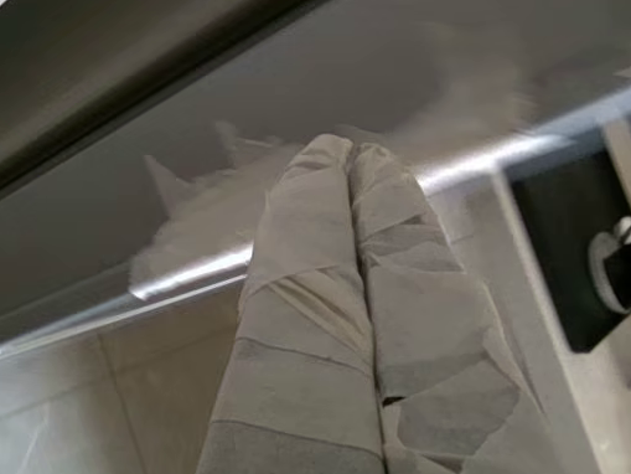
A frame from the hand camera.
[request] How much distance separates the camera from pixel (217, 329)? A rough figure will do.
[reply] About 1.7 metres.
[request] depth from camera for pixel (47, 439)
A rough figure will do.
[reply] About 1.3 metres.
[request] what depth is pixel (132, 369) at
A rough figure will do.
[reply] About 1.5 metres.
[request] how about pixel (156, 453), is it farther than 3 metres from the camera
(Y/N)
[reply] N.
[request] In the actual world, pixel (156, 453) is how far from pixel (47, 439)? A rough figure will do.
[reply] About 0.2 metres.
